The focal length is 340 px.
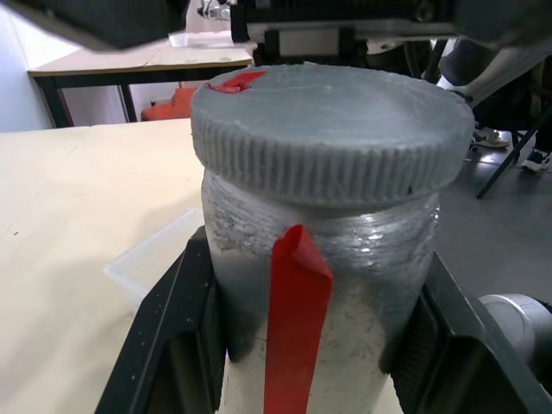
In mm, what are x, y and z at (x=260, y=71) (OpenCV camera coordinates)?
(-4, -30, 76)

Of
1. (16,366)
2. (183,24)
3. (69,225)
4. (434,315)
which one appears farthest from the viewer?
(69,225)

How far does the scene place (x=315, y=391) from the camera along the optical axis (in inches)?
2.68

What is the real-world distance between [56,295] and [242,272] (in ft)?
0.958

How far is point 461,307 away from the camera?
61mm

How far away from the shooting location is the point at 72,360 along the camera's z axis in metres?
0.230

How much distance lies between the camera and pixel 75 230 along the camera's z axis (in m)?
0.365

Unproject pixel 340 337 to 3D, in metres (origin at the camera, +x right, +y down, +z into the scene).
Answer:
(0.012, 0.024, 0.061)

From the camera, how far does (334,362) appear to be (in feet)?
0.211

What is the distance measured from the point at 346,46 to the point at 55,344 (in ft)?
0.894

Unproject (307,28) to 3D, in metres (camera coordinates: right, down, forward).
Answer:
(0.009, -0.052, 0.099)

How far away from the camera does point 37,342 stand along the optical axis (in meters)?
0.243

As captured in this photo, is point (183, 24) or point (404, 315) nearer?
point (404, 315)

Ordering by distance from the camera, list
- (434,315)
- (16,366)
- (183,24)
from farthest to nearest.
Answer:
(16,366), (183,24), (434,315)

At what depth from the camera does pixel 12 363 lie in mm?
230

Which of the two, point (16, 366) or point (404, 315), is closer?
point (404, 315)

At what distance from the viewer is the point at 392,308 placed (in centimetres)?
6.1

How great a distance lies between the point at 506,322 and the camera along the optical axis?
1.064 ft

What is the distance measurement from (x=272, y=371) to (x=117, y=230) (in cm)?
34.0

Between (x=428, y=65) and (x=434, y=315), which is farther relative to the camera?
(x=428, y=65)

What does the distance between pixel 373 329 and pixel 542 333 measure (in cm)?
33.5

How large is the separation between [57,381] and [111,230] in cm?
17.2

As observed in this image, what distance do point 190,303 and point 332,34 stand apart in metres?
0.085
